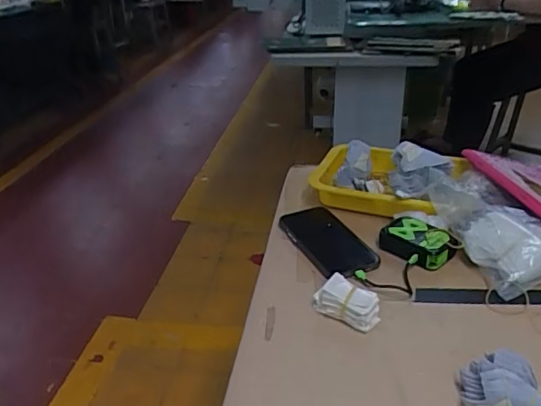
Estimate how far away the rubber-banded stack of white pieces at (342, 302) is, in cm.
58.7
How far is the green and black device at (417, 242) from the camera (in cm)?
68.8
